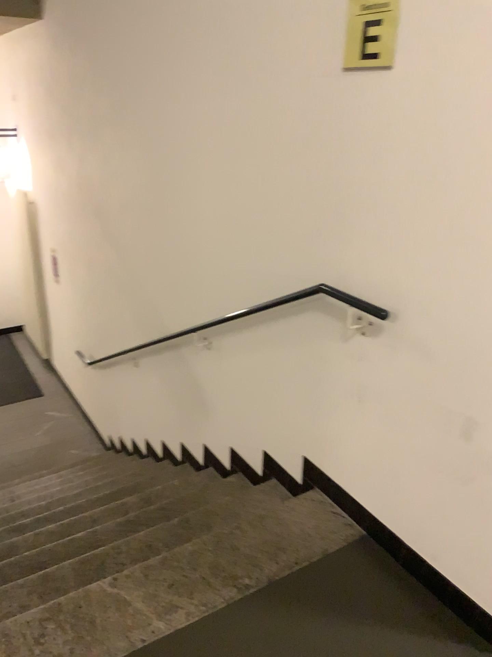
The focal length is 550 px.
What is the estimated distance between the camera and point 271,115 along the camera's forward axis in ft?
6.99

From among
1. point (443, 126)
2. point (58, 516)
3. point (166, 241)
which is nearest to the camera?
point (443, 126)

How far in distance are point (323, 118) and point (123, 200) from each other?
2121mm

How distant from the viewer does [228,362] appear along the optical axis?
278 centimetres

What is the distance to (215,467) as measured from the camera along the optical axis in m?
3.05

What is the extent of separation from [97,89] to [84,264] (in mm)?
1262

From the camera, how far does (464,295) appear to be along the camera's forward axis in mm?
1509

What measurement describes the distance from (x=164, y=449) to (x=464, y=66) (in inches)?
118

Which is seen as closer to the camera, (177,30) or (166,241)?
(177,30)

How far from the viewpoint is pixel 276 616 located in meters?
1.69

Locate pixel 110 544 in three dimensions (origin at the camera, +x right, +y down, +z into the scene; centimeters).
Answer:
(-55, 90, 221)

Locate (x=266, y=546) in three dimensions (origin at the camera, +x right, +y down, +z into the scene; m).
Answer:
(0.08, 0.81, 1.96)

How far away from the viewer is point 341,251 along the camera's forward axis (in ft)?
6.28

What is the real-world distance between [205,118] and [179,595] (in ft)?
6.62

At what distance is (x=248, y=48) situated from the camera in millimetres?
2146

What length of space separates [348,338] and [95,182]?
260 centimetres

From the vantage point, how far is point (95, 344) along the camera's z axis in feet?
14.7

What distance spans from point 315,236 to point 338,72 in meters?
0.56

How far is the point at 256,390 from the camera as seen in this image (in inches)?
102

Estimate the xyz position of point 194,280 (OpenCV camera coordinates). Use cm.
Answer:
(-27, -22, 295)

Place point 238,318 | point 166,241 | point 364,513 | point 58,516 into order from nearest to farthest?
point 364,513 < point 238,318 < point 58,516 < point 166,241

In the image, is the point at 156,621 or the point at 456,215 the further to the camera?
the point at 156,621

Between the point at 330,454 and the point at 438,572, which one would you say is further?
the point at 330,454
